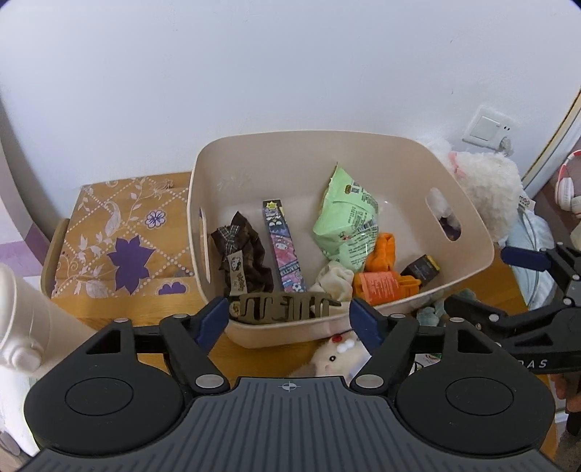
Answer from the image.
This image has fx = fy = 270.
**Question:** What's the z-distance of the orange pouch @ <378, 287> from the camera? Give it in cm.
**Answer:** 25.9cm.

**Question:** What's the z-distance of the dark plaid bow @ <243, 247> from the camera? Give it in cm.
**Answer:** 28.7cm.

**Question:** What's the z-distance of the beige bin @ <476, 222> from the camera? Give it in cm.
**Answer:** 26.8cm.

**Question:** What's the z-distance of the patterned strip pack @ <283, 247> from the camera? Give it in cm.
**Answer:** 30.7cm.

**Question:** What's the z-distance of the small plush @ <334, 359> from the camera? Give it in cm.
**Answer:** 22.2cm.

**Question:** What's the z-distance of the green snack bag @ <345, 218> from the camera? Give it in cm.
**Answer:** 29.6cm.

